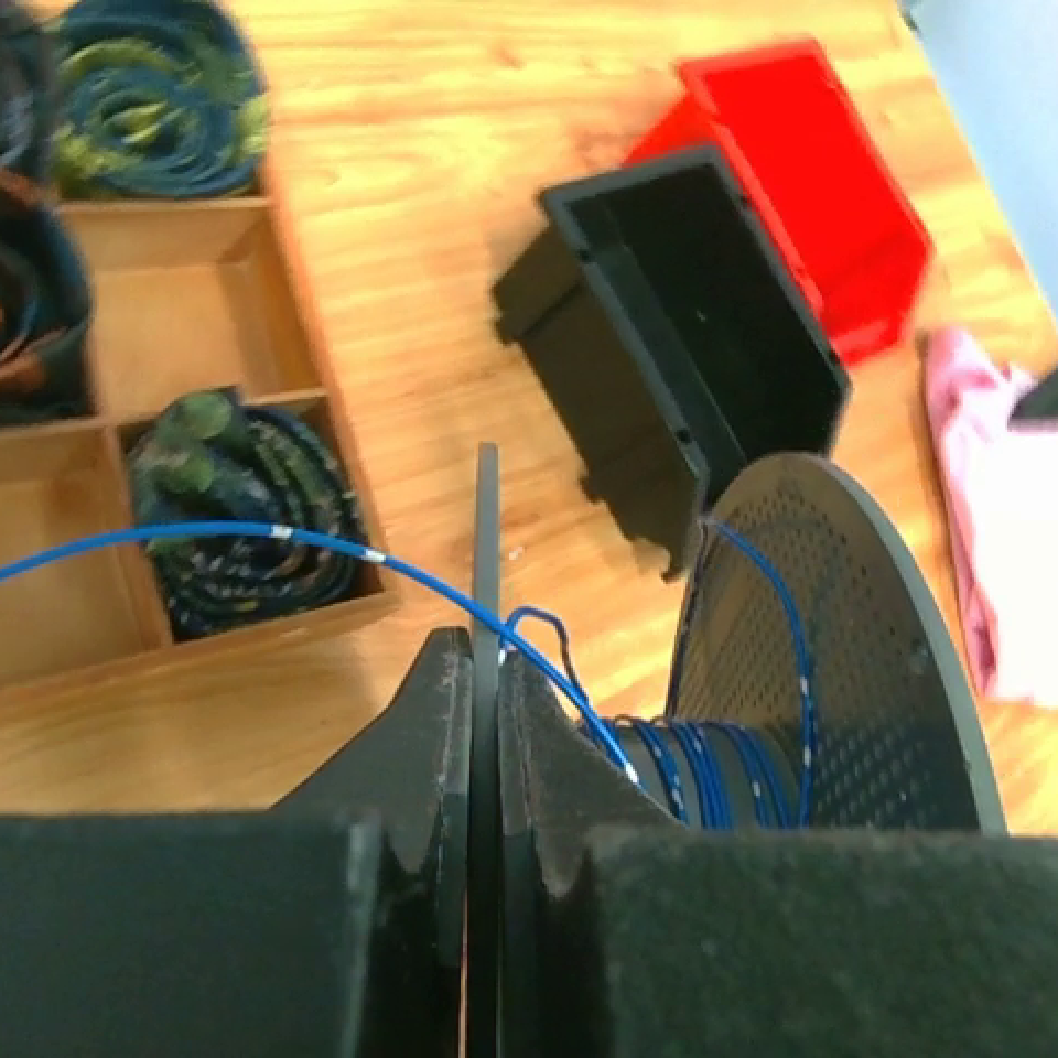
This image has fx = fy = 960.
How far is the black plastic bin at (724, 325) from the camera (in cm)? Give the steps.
Physical size ≈ 13.1 cm
Edges: (559, 411), (791, 280)
Apparent size = √((791 - 559)² + (411 - 280)²) = 266 px
Distance = focal length × physical size / apparent size = 960 × 13.1 / 266 = 47.3 cm
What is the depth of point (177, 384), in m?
0.393
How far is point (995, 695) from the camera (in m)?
0.555
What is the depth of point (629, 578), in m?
0.473
